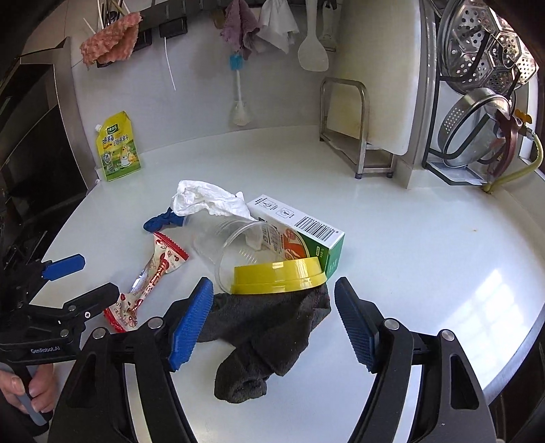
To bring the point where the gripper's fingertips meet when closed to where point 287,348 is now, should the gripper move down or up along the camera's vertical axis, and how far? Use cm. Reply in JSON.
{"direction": "down", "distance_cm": 3.5}

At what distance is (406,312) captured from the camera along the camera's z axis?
159 millimetres

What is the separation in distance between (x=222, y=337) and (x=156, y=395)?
0.327 feet

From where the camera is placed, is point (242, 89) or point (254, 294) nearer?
point (254, 294)

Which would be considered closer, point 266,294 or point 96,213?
point 266,294

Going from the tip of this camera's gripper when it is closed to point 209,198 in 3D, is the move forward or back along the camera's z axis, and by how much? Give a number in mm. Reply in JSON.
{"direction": "forward", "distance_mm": 50}

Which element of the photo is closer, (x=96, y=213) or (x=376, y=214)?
(x=376, y=214)

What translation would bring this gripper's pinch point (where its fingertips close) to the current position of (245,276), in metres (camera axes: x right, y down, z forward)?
(-0.020, -0.007, 0.009)

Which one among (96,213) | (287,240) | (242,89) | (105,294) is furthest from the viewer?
(242,89)

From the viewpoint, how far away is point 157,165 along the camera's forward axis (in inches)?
18.42

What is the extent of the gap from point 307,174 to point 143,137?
17.26 inches

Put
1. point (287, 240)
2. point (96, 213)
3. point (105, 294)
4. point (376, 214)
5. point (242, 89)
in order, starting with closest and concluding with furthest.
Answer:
point (105, 294)
point (287, 240)
point (376, 214)
point (96, 213)
point (242, 89)

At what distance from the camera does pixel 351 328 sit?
0.278 feet

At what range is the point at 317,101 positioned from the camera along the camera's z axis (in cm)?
43.9

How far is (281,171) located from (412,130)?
253 millimetres

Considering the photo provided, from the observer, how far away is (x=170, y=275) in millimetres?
210

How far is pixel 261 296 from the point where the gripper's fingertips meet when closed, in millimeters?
12

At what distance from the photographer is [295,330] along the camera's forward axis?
0.396 ft

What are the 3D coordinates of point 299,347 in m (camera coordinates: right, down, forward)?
(0.016, 0.070, 0.113)

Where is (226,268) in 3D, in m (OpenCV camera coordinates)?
(-0.050, 0.038, 0.215)

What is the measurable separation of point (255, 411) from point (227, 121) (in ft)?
1.773

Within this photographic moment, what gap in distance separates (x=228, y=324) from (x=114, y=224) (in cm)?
30.4

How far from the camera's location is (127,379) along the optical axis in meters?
0.119

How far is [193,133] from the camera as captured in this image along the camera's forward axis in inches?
18.12

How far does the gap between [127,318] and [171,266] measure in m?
0.078

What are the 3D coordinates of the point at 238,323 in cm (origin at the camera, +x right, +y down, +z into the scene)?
(-2.4, 6.2, 13.3)

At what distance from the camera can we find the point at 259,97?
0.424m
